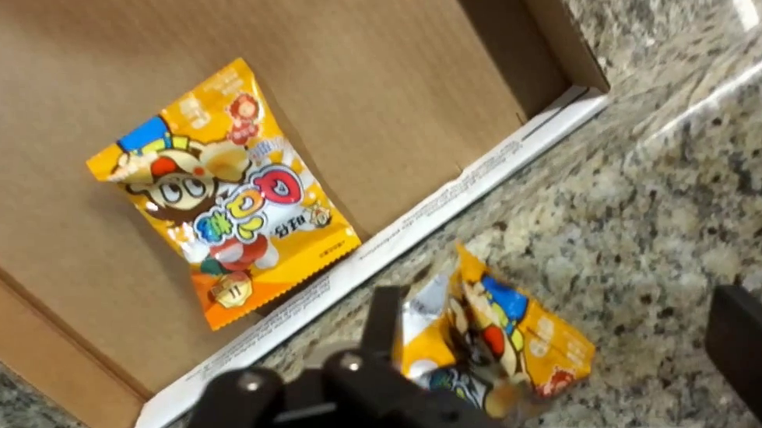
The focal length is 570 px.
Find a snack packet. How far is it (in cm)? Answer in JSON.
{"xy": [209, 170], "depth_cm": 29.1}
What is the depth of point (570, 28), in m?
0.288
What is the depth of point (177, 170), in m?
0.286
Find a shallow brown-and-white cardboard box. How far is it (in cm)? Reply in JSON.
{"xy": [430, 77], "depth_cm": 31.7}
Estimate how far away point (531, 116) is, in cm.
33.3
